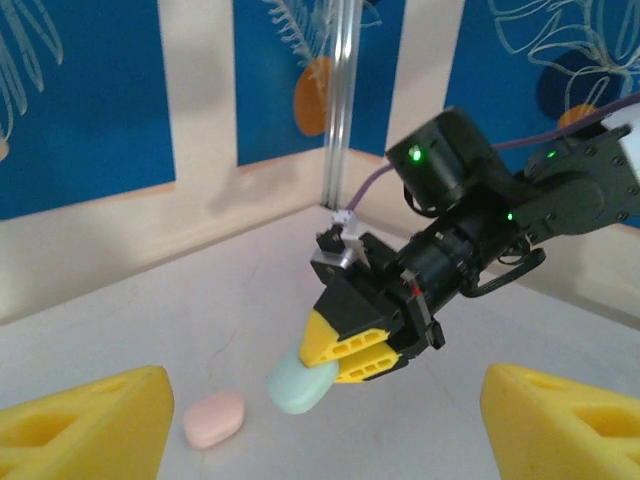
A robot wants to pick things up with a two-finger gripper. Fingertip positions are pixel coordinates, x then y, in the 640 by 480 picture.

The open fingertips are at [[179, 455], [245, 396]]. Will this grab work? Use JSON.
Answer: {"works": true}

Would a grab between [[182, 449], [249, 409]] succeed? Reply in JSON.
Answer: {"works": true}

